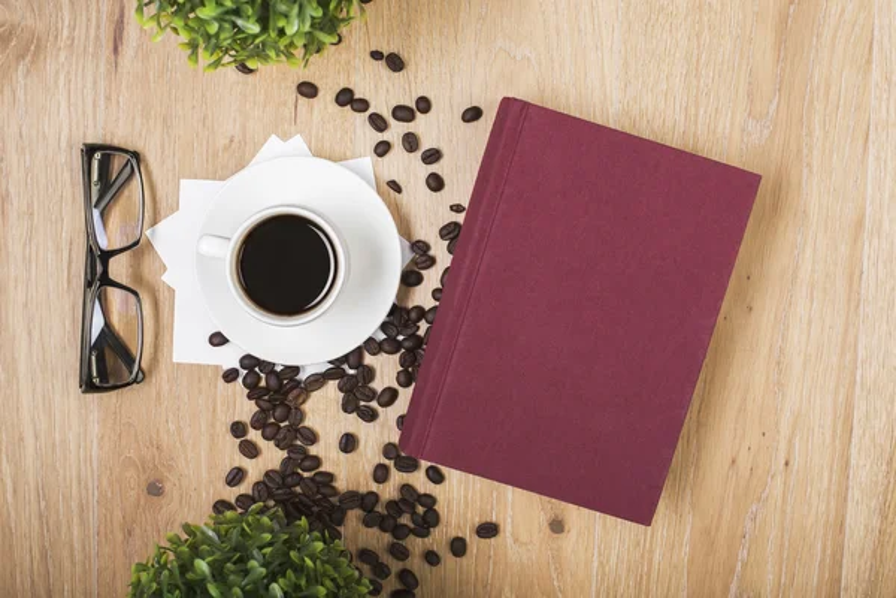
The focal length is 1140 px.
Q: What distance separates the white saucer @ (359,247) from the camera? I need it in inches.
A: 26.2 in
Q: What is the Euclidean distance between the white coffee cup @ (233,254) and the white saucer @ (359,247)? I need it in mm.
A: 77 mm
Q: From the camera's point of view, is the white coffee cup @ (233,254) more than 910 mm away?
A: no
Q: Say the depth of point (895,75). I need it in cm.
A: 69.4 cm
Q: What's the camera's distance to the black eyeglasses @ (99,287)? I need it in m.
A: 0.699 m
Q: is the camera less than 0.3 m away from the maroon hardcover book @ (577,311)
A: no
